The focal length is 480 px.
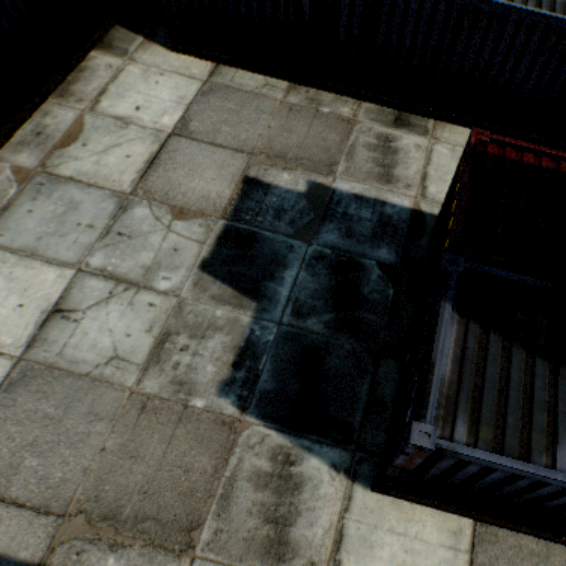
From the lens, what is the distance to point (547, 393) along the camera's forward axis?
520cm

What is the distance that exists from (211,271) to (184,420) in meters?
2.95

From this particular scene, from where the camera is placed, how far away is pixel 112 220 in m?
10.4

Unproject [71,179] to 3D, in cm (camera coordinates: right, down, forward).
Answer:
(-430, -212, 1103)

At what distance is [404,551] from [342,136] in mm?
9057

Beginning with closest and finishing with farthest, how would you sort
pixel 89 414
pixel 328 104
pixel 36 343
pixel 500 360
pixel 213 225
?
pixel 500 360, pixel 89 414, pixel 36 343, pixel 213 225, pixel 328 104

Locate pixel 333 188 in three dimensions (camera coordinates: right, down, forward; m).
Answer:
(1.20, -2.09, 10.86)

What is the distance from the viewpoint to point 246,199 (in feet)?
35.1

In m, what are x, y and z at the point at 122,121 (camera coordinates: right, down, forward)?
(-3.56, -3.69, 12.02)

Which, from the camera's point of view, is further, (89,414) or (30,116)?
(30,116)

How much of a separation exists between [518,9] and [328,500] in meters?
10.1

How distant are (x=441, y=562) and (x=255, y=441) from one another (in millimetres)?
3421

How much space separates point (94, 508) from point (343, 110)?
10.1m

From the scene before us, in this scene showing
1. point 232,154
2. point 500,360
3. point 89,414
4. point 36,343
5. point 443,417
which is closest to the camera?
point 443,417

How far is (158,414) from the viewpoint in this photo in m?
8.20

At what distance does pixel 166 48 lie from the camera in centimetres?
1354

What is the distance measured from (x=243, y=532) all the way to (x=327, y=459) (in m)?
1.63

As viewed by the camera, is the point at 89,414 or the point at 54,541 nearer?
the point at 54,541

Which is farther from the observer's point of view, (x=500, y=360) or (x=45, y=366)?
(x=45, y=366)

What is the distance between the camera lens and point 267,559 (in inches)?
274

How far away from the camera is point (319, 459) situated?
768 cm

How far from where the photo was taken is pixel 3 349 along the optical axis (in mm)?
8916

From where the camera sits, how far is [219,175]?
11.1 m
